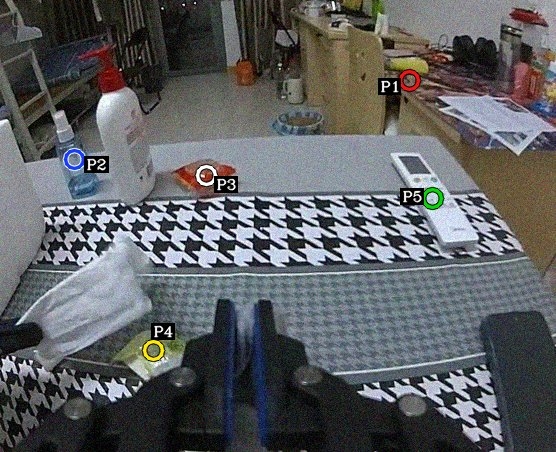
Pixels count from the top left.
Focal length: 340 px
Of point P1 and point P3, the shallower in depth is point P3.
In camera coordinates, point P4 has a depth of 8.7 in.
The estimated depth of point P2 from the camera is 15.9 in.
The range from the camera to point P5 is 15.0 in.
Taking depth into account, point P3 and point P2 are 7.5 in apart.
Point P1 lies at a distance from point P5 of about 24.9 in.
